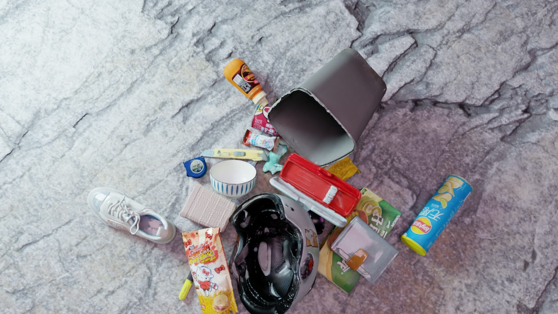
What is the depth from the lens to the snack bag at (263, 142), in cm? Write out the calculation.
Edges: (243, 136), (277, 145)
Real size parallel to the image plane: about 9.2 cm
Apparent size = sqrt((277 - 243)^2 + (145 - 136)^2) = 35 px
Focal length: about 400 px
Depth = focal length * real size / apparent size = 400 * 9.2 / 35 = 105.1 cm
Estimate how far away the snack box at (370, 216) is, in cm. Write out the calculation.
Edges: (381, 198), (328, 279)
Real size parallel to the image plane: about 24.0 cm
Apparent size = sqrt((381 - 328)^2 + (279 - 198)^2) = 97 px
Depth = focal length * real size / apparent size = 400 * 24.0 / 97 = 99.0 cm
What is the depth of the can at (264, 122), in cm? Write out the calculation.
Edges: (251, 126), (278, 134)
Real size parallel to the image plane: about 7.4 cm
Apparent size = sqrt((278 - 251)^2 + (134 - 126)^2) = 28 px
Depth = focal length * real size / apparent size = 400 * 7.4 / 28 = 105.7 cm
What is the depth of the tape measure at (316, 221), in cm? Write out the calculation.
Edges: (310, 210), (320, 234)
Real size parallel to the image plane: about 6.5 cm
Apparent size = sqrt((320 - 310)^2 + (234 - 210)^2) = 26 px
Depth = focal length * real size / apparent size = 400 * 6.5 / 26 = 100.0 cm
